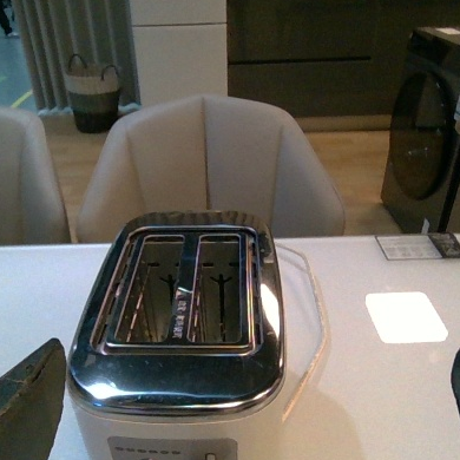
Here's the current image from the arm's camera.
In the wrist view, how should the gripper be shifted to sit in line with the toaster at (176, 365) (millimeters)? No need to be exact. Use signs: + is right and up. [-37, -148]
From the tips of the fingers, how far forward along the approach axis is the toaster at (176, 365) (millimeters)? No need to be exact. 153
